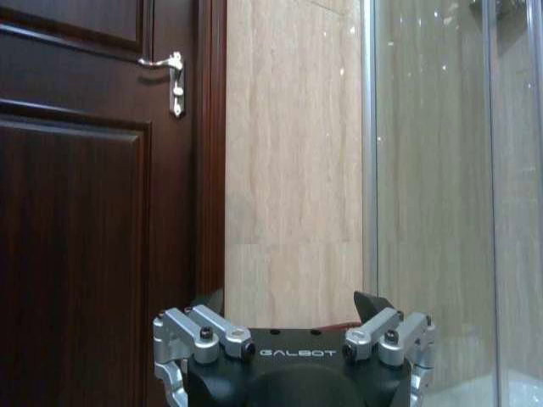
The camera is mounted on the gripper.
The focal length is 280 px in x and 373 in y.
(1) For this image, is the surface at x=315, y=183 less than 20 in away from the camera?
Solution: no
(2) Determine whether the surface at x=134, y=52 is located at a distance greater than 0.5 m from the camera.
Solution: yes
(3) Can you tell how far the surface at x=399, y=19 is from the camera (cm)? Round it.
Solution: around 91 cm
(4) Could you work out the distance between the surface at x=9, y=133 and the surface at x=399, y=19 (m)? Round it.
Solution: around 1.14 m
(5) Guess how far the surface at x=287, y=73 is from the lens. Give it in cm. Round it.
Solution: around 85 cm
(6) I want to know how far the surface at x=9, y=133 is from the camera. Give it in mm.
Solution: around 673 mm
